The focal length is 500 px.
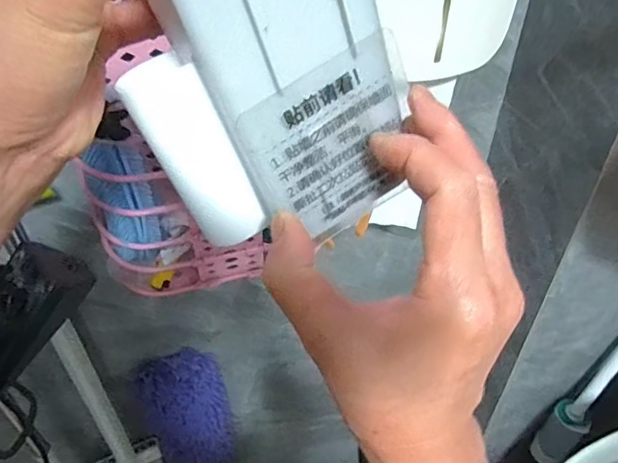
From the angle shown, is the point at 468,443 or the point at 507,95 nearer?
the point at 468,443

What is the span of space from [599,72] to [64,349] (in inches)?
31.36

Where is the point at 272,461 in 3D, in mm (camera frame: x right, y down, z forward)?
(-99, 632, 1377)

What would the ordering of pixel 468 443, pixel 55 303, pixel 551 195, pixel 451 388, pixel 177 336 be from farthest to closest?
pixel 177 336 → pixel 551 195 → pixel 55 303 → pixel 468 443 → pixel 451 388

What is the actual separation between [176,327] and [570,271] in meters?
0.639

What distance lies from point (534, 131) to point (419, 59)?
28.0 cm

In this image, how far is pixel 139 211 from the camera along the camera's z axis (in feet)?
1.652

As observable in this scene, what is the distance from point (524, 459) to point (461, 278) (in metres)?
1.154

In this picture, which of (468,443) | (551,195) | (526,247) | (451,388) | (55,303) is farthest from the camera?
(526,247)

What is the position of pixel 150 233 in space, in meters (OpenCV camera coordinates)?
(-0.165, 0.002, 0.530)

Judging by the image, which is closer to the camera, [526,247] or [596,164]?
[596,164]

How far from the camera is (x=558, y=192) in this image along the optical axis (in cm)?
69.4

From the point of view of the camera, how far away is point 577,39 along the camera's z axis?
0.614 metres

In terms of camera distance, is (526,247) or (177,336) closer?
(526,247)

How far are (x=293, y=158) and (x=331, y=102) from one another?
26 millimetres

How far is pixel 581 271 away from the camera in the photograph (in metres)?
0.751

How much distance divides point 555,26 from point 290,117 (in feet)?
1.993

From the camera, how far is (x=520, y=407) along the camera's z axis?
0.997 meters

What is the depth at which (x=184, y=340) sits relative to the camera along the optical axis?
34.61 inches

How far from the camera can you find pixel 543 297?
2.520 ft

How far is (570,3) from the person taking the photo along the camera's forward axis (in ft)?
2.011

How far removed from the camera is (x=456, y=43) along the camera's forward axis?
1.782 ft

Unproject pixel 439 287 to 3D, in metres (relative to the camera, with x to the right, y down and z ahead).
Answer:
(0.044, 0.019, 0.167)
